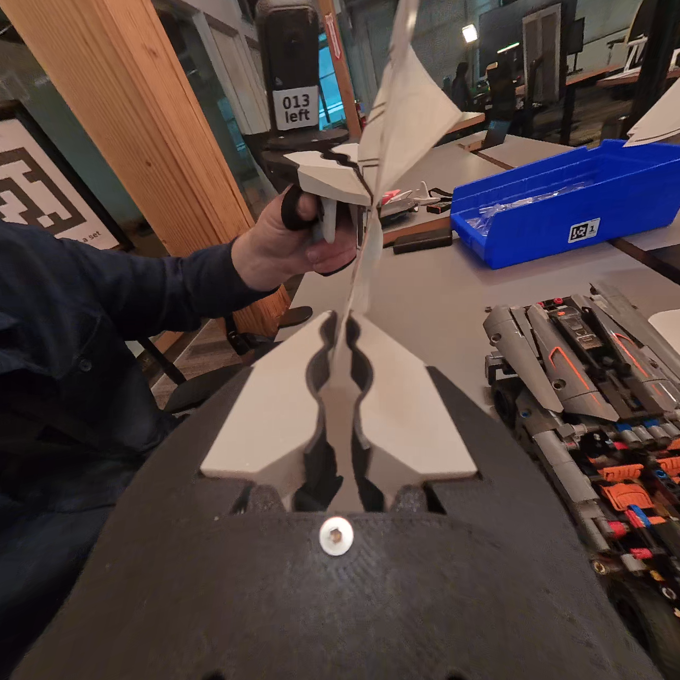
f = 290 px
Q1. How far are the wooden post seen at (129, 128) and the blue bin seen at (552, 205) from each other?
A1. ~0.768 m

Q2. Is it the wooden post seen at (129, 128) or the point at (674, 372) that's farther from the camera?
A2. the wooden post seen at (129, 128)

Q3. Determine whether the point at (332, 488) is located at a distance greater than 0.43 m from the camera. Yes or no?
A3. no

Q4. What is the direct line distance between the point at (674, 372) and the point at (149, 314)?
A4. ~0.580 m

Q5. Is the point at (69, 84) in excess of 0.4 m from the lens? Yes or no?
A5. yes

